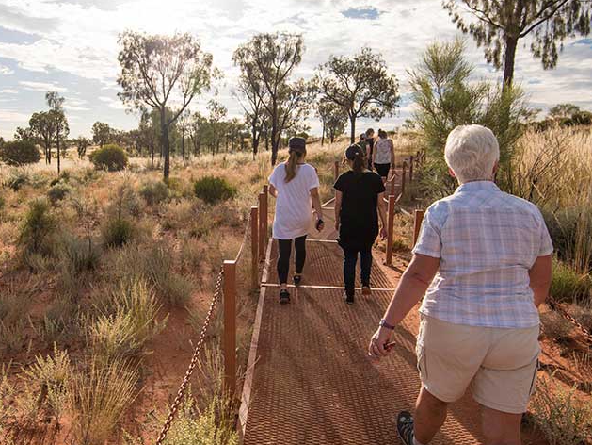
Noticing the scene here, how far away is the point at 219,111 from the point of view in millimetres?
50218

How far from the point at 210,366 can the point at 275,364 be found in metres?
0.98

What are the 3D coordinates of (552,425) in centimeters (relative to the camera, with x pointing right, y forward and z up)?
(191, 375, -155)

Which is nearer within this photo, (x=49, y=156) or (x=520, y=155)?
(x=520, y=155)

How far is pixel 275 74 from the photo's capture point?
108ft

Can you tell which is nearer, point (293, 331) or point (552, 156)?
point (293, 331)

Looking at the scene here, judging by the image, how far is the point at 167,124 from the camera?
23902mm

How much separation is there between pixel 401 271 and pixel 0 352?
6.14 metres

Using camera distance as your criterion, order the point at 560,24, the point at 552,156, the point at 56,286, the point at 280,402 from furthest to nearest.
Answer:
the point at 560,24, the point at 552,156, the point at 56,286, the point at 280,402

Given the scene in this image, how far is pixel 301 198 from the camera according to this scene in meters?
5.51

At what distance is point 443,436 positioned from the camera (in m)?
3.71

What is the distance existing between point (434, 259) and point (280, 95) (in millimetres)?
33559

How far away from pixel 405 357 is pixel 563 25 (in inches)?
638

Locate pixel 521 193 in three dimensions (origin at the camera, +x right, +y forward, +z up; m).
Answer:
(4.41, 9.40, 0.63)

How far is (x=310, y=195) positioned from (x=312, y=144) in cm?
5834

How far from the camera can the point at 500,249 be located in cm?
237

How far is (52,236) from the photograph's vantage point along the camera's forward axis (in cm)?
823

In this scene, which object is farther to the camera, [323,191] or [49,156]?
[49,156]

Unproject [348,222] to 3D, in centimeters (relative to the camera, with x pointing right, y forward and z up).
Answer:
(61, 556, 2)

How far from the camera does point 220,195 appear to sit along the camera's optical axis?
14.7 m

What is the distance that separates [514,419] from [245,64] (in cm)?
3355

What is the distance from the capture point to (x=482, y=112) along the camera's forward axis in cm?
929

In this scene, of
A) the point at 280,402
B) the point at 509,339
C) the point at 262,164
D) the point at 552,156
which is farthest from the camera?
the point at 262,164
